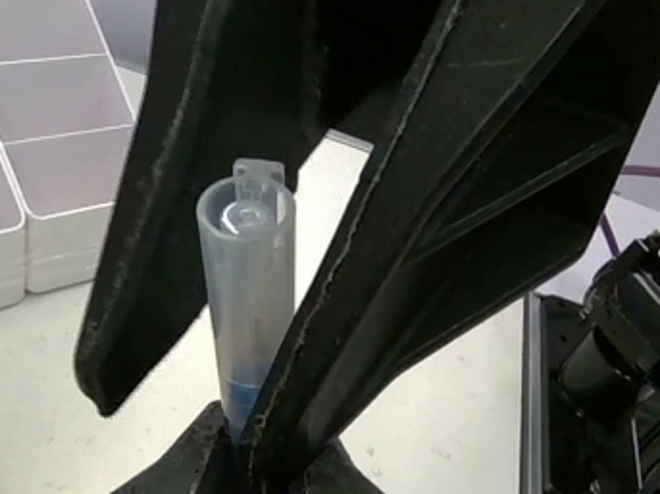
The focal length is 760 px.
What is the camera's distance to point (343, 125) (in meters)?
0.16

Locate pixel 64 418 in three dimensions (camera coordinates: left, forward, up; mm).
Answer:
(162, 444, -104)

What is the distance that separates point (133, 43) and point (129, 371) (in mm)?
715

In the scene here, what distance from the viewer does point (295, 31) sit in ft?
0.39

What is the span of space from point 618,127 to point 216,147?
0.06 m

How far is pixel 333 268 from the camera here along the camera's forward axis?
0.313 ft

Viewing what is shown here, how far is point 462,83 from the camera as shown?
0.09 metres

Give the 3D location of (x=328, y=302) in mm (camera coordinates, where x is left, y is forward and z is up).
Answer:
(0, 95, -7)

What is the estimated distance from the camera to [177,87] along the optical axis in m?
0.10

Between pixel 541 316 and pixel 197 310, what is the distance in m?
0.54

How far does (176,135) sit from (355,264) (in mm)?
30

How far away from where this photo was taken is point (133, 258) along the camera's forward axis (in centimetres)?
10.1

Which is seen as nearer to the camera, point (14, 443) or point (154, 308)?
point (154, 308)

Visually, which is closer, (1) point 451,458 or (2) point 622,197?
(1) point 451,458

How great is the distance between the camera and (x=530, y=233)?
0.442 ft

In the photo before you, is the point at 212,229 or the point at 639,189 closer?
the point at 212,229

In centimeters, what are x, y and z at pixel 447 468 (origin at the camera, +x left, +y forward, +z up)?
(-7.9, 50.1, -14.9)

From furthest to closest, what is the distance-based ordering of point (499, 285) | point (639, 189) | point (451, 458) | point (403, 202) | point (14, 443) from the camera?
point (639, 189) > point (451, 458) > point (14, 443) > point (499, 285) > point (403, 202)

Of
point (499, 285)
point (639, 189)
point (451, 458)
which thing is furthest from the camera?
point (639, 189)

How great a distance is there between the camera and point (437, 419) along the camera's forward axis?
1.734ft

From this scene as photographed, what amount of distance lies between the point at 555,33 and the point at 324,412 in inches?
2.16

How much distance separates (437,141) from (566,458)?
48.9 centimetres

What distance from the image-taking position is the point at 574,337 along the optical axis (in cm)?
61.9
